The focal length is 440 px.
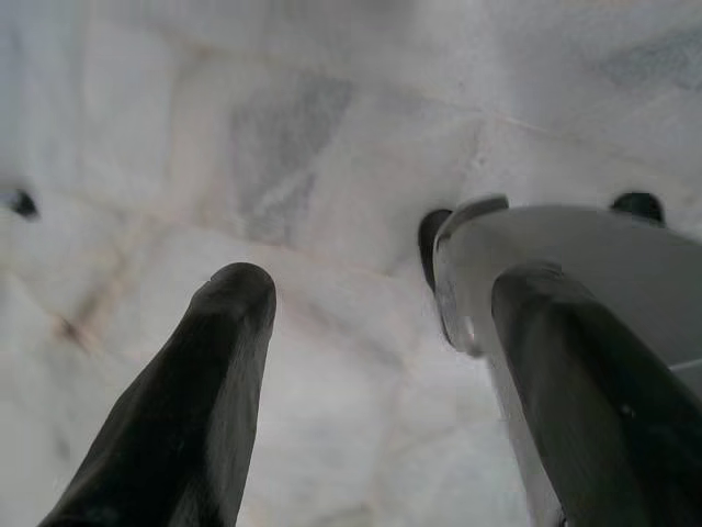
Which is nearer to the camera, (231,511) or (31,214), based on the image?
(231,511)

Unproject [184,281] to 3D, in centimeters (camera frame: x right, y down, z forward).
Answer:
(-23.8, 2.1, 62.0)

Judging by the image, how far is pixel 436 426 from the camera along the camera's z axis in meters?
0.633

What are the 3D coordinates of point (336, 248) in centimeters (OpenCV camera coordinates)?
(-2.3, -2.4, 59.1)

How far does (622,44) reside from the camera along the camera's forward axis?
528 mm

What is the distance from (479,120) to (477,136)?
2.0 cm

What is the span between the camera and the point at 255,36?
565 mm

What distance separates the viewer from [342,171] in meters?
0.575

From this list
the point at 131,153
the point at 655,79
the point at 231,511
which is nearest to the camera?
the point at 231,511

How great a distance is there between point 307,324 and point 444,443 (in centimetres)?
26.2

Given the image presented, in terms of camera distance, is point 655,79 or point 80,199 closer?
point 655,79

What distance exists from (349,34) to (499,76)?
0.195 meters

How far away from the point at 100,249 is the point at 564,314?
689 mm

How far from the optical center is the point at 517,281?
96 mm

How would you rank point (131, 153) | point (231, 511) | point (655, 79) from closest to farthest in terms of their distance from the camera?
point (231, 511), point (655, 79), point (131, 153)

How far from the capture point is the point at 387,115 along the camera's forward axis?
56.2 centimetres

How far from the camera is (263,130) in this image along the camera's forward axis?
1.911 feet

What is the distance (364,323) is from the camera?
60.8cm

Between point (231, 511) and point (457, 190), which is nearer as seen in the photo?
point (231, 511)

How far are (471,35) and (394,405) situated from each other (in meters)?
0.501

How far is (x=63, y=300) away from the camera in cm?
64.7

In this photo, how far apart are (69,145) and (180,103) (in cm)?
17.6

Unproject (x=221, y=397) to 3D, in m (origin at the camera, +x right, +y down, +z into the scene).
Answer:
(-0.019, 0.019, 0.062)
